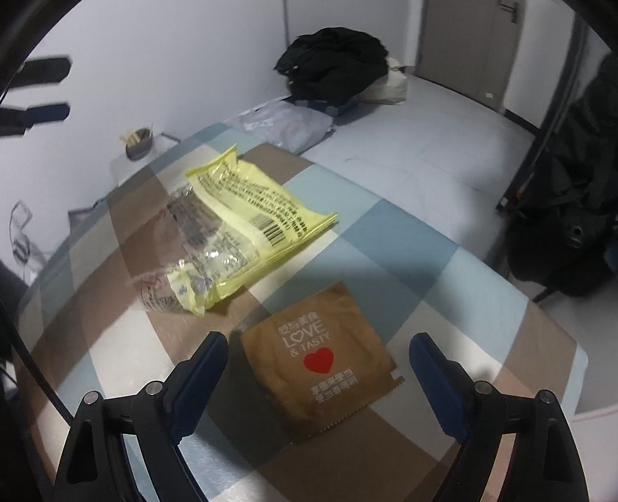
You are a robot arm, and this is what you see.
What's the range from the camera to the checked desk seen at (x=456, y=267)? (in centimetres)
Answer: 13.5
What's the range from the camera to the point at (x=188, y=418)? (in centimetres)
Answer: 6.4
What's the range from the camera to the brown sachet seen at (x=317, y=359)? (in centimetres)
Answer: 11.0
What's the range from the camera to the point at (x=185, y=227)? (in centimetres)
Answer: 16.7
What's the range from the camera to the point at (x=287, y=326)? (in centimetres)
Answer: 12.1
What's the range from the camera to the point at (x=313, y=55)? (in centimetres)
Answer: 76.8
